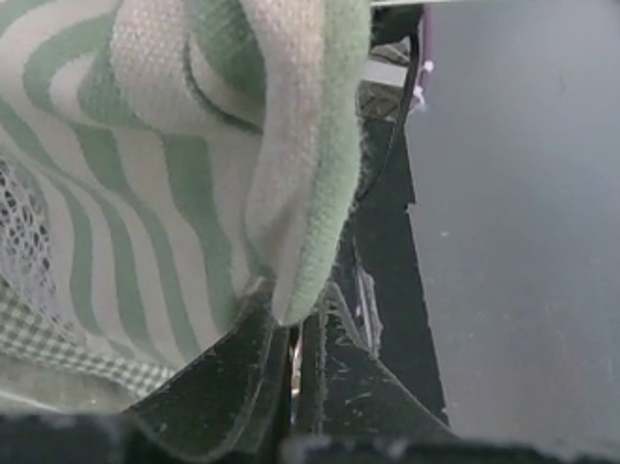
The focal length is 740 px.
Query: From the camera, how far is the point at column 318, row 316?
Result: 11.8 centimeters
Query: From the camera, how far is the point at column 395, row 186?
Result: 53.0 centimeters
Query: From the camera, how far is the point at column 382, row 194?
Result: 52.0 centimeters
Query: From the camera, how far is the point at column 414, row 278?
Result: 51.0 centimeters
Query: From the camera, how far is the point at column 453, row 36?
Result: 62.5 centimeters
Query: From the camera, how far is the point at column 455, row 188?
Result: 56.2 centimeters
